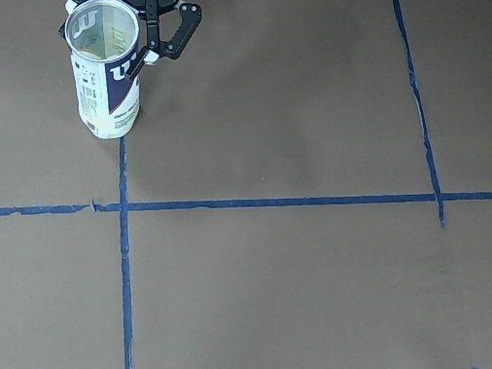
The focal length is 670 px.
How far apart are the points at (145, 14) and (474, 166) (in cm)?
48.8
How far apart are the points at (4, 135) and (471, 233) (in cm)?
60.4
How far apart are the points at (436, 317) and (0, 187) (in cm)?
55.0
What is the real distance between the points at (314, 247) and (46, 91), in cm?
40.1
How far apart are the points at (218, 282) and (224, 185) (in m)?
0.123
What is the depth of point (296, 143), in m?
0.880
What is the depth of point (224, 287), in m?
0.795
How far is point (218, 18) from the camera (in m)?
0.958
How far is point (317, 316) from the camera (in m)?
0.788
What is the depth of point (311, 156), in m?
0.878
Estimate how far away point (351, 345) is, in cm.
77.8
